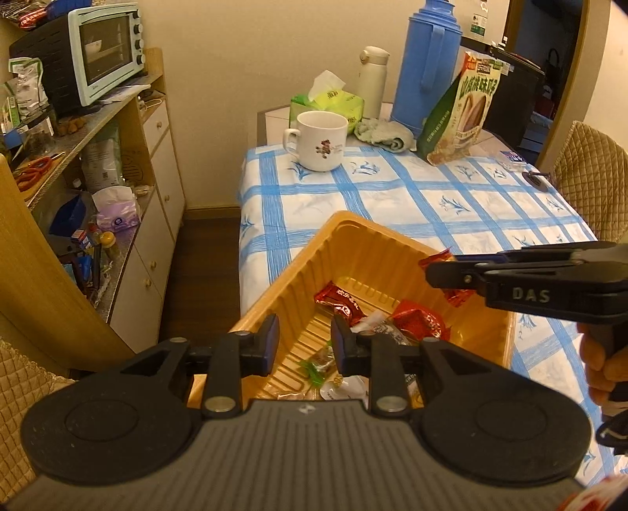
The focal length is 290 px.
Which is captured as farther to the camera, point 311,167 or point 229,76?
point 229,76

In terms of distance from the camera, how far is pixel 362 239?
0.986 feet

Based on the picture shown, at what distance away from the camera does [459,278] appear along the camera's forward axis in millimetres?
178

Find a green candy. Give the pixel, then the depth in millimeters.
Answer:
(314,372), 235 millimeters

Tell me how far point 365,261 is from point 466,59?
1.299ft

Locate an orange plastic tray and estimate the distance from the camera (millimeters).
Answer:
(353, 240), 304 millimeters

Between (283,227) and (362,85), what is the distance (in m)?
0.483

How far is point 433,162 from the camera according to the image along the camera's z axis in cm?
54.3

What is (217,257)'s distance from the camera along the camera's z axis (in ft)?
4.184

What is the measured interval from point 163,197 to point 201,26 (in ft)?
2.292

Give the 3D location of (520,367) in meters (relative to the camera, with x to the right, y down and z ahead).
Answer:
(0.245, 0.136, 0.249)

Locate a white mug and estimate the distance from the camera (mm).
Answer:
(320, 139), 429 mm

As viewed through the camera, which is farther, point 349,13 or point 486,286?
point 349,13

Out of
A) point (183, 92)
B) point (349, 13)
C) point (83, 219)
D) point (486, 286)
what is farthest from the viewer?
point (183, 92)

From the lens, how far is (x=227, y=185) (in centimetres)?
137.4

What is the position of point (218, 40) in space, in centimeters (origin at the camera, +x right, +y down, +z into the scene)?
(-34.0, -79.9, 88.1)

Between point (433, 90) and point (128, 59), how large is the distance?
3.256 feet

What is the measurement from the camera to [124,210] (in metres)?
0.747

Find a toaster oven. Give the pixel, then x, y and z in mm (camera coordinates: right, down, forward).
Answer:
(106, 51), at (-617, -607, 583)

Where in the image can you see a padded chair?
(592,173)

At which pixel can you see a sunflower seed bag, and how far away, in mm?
[463,111], 461 mm

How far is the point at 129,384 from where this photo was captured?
0.060 metres

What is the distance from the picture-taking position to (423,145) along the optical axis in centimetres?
53.5
